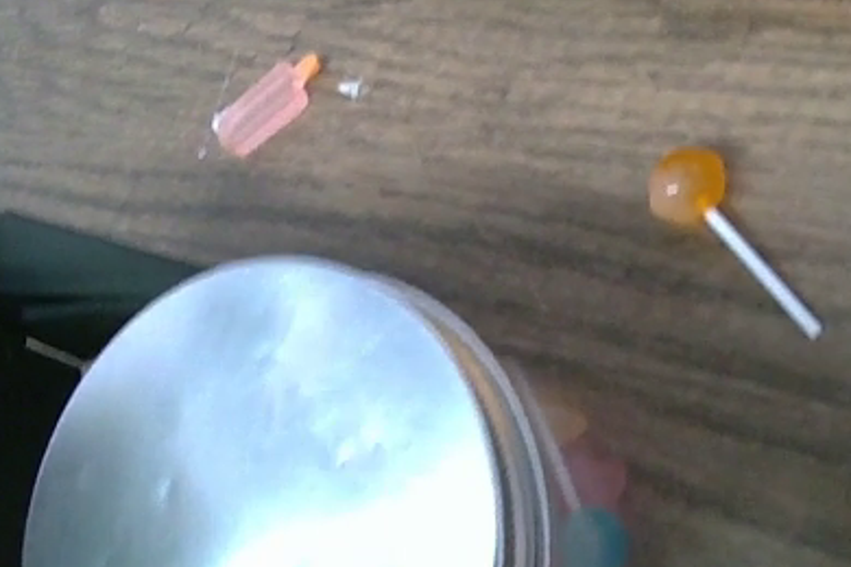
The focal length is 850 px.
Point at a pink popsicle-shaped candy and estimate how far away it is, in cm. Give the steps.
Pixel: (276, 99)
Edge pixels: (221, 144), (319, 64)
Size in pixels = √((319 − 221)² + (144 − 64)²) = 127 px
Real size ≈ 3.5 cm
Distance from the camera = focal length × real size / size in pixels = 850 × 3.5 / 127 = 23.4 cm
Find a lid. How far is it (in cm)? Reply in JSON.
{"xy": [271, 469], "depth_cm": 11.7}
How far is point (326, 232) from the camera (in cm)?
21.4
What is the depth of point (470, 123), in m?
0.20
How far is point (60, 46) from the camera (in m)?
0.29
